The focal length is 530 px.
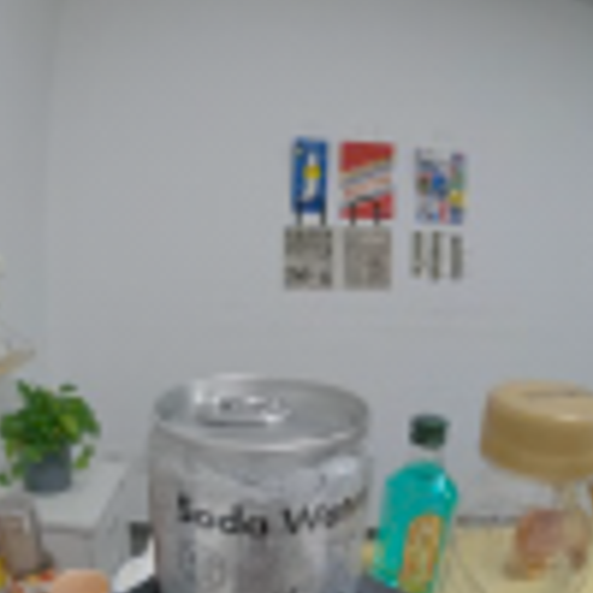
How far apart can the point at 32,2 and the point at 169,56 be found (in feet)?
1.910

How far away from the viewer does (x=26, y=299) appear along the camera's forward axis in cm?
168.0

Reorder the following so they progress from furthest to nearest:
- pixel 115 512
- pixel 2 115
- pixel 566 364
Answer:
pixel 566 364 > pixel 2 115 > pixel 115 512

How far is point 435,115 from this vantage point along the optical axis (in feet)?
6.322

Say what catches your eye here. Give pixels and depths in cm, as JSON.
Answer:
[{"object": "small green plant", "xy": [44, 441], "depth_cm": 116.2}, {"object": "tan lid", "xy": [542, 471], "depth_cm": 11.8}, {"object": "green bottle", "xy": [418, 501], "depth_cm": 22.8}, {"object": "silver can", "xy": [257, 566], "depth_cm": 9.7}]

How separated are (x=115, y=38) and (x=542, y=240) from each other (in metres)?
1.920

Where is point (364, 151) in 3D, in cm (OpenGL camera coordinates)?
(26.6, 55.5, -191.7)

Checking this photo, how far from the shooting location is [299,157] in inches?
74.76

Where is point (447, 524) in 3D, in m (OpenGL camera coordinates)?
(0.077, -0.110, -0.230)

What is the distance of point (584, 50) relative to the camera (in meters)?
1.960

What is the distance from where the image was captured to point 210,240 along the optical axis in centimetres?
190.3

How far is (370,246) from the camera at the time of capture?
195.4cm

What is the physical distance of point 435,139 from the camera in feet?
6.352

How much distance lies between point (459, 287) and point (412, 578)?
187.6cm

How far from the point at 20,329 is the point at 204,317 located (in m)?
0.685

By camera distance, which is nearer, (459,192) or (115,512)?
(115,512)

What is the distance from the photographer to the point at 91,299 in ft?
6.182

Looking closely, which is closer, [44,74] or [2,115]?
[2,115]
